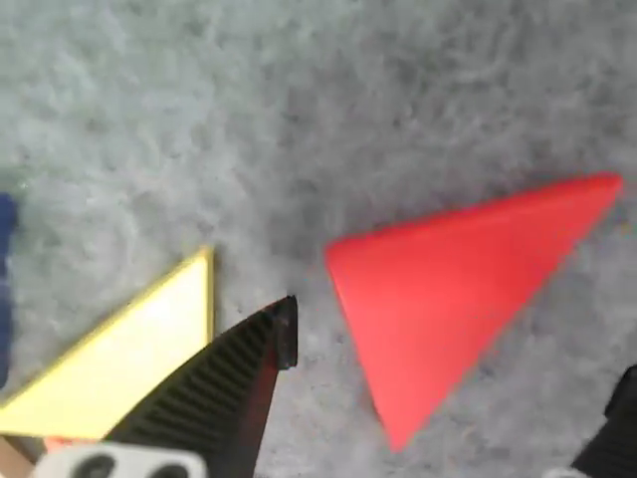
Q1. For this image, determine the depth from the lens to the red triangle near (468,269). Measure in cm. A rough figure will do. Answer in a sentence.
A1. Along the camera's viewing axis, the red triangle near (468,269) is 12 cm out.

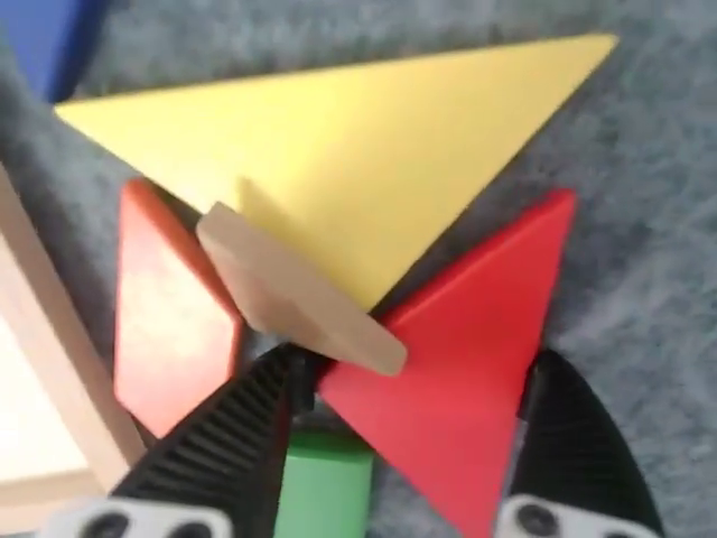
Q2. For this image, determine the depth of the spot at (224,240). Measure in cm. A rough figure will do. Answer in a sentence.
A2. Along the camera's viewing axis, the spot at (224,240) is 9 cm out.

